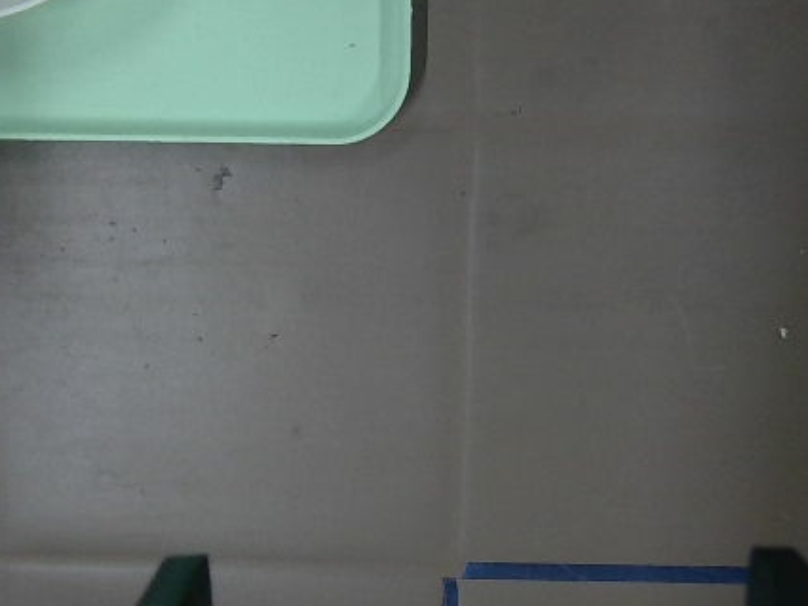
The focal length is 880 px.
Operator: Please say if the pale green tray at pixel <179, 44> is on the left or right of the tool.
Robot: The answer is left.
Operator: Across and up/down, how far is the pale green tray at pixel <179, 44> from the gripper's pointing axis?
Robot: Move 4.7 in to the left and 5.1 in up.
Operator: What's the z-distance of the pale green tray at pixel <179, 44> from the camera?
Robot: About 15.9 in.
